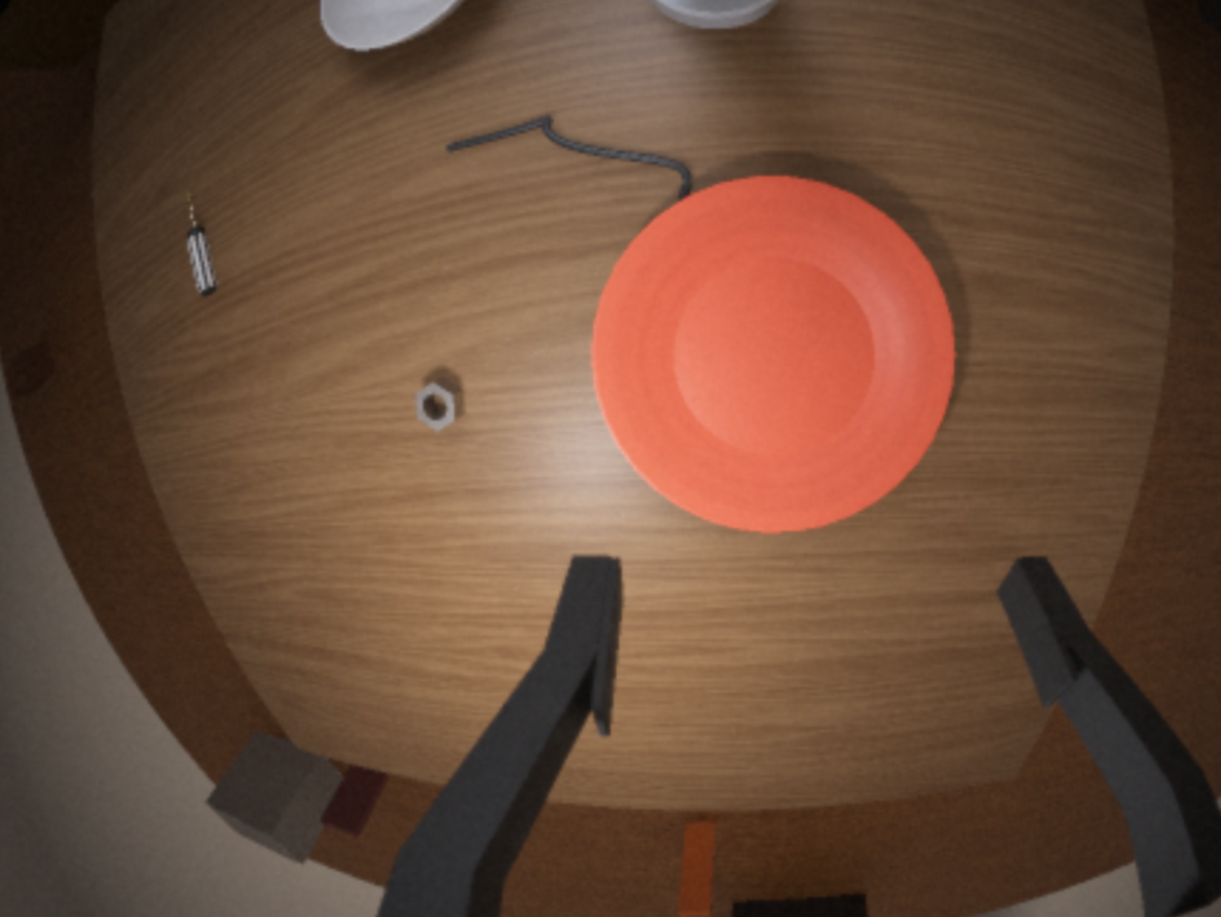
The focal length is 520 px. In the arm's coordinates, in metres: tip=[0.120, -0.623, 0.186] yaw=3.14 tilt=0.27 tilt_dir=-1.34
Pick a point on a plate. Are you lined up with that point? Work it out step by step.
Plate: at (773, 353)
Where the gripper would land: (758, 363)
Gap right in the picture ≈ 0.009 m
Gap up in the picture ≈ 0.007 m
Picture right, in the arm's axes = (cos(yaw), sin(yaw)) = (cos(3.14), sin(3.14)) = (-1.000, 0.002)
Picture up, in the arm's axes = (-sin(yaw), cos(yaw)) = (-0.002, -1.000)
Move = gap right × picture right + gap up × picture up = 0.009 × (-1.000, 0.002) + 0.007 × (-0.002, -1.000) = (-0.009, -0.007) m
Target = tip + move = (0.120, -0.623) + (-0.009, -0.007) = (0.111, -0.630) m
Length of the move = √((-0.009)² + (-0.007)²) = 0.011 m
Lined up (within 0.02 m)? 0.011 < 0.02, so yes
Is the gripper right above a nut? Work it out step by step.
Nut: at (433, 410)
Where the gripper would land: (758, 363)
Gap right in the picture ≈ -0.233 m
Gap up in the picture ≈ -0.033 m
Picture right, in the arm's axes = (cos(yaw), sin(yaw)) = (cos(3.14), sin(3.14)) = (-1.000, 0.002)
Picture up, in the arm's axes = (-sin(yaw), cos(yaw)) = (-0.002, -1.000)
Move = gap right × picture right + gap up × picture up = -0.233 × (-1.000, 0.002) + (-0.033) × (-0.002, -1.000) = (0.233, 0.033) m
Target = tip + move = (0.120, -0.623) + (0.233, 0.033) = (0.353, -0.590) m
Length of the move = √(0.233² + 0.033²) = 0.235 m
Lined up (within 0.02 m)? 0.235 ≥ 0.02, so no
